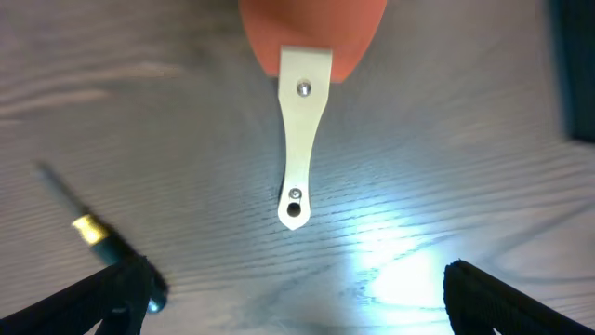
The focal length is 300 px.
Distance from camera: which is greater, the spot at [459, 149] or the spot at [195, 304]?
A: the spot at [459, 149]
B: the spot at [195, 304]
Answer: B
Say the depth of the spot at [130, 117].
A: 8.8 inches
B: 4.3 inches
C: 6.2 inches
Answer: A
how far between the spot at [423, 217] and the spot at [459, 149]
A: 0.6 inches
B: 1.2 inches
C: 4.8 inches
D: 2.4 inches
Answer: D
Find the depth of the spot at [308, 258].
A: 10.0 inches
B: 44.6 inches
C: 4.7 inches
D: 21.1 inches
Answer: A
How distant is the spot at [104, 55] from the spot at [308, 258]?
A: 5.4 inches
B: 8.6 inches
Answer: B
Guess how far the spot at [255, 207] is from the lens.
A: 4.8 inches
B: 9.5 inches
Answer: B
